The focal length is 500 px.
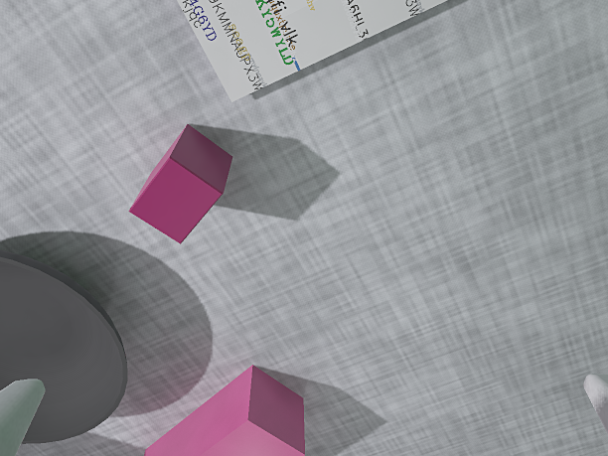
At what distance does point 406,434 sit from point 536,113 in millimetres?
274

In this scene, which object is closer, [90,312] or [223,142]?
[223,142]

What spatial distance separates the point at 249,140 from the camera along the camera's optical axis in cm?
28.1

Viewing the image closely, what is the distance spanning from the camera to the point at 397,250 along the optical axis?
0.321 metres

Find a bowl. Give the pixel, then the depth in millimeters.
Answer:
[50, 345], 349 millimeters

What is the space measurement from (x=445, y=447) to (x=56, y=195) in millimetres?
359

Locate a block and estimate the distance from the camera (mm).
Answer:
[183, 185], 241 mm

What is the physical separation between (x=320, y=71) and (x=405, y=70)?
4.5 cm

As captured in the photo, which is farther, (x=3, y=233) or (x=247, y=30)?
(x=3, y=233)

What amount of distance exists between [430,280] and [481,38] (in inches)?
6.05

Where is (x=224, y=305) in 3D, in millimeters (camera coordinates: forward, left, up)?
(340, 55, -53)

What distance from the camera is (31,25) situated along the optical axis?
0.811 ft

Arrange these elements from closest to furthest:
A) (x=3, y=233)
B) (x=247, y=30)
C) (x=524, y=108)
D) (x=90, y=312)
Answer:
(x=247, y=30), (x=524, y=108), (x=3, y=233), (x=90, y=312)

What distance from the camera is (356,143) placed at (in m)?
0.283

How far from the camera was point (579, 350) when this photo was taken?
36.9 cm

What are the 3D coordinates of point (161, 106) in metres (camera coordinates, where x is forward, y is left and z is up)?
(0.270, 0.077, 0.066)

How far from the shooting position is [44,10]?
0.244 m

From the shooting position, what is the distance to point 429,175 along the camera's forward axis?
29.4 centimetres

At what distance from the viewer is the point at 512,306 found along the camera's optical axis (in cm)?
34.7
